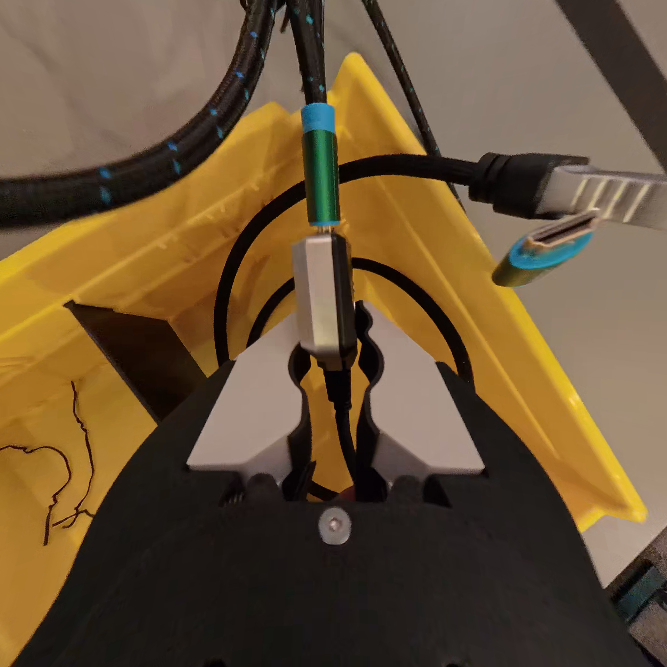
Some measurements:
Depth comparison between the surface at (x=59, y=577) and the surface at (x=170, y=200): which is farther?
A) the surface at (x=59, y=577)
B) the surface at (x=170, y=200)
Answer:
A) the surface at (x=59, y=577)
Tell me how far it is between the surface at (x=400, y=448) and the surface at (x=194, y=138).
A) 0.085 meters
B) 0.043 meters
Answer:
A) 0.085 meters
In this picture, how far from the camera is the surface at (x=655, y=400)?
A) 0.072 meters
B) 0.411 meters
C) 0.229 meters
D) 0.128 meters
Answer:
C) 0.229 meters
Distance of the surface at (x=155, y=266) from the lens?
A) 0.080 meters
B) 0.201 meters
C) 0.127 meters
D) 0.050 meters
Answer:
C) 0.127 meters
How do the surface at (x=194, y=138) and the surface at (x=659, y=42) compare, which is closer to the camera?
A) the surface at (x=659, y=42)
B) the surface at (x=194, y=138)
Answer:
B) the surface at (x=194, y=138)
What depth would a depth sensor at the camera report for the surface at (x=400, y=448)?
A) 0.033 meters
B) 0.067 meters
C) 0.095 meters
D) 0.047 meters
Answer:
B) 0.067 meters
